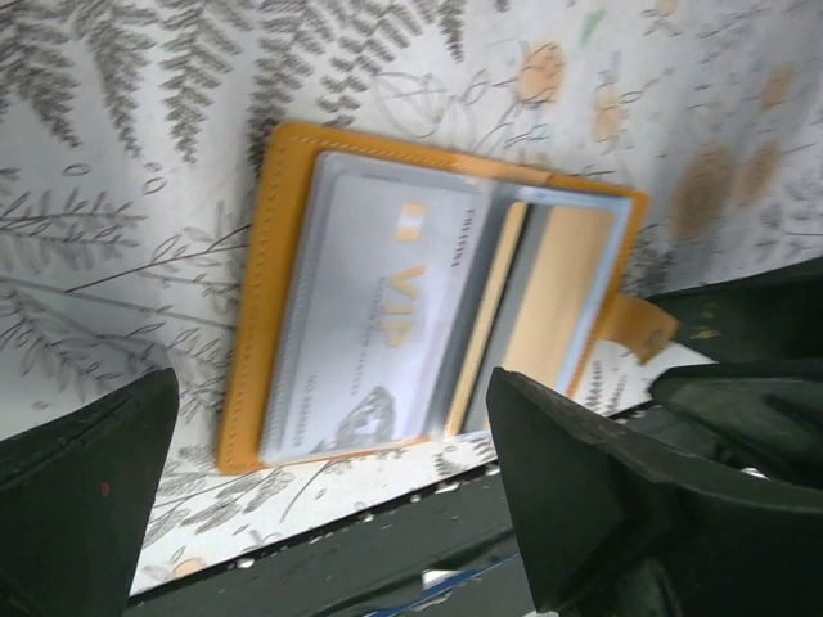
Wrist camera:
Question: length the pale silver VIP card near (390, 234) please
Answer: approx. 9.1 cm

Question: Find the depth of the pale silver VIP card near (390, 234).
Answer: approx. 15.4 cm

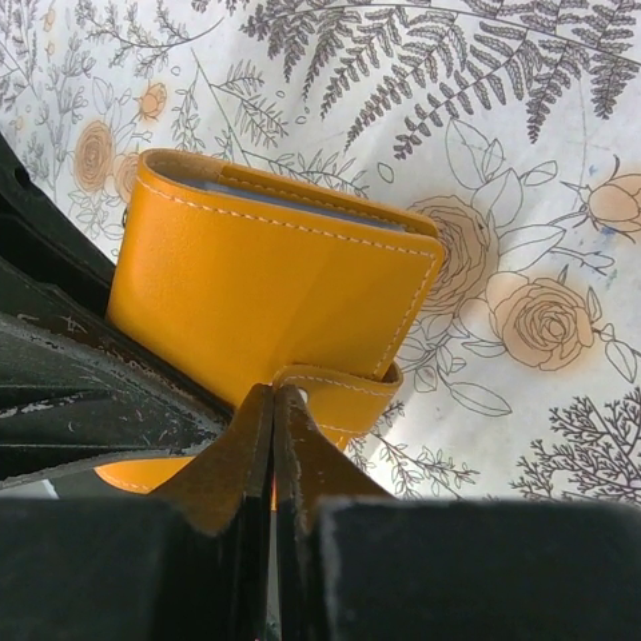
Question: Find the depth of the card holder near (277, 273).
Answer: approx. 13.2 cm

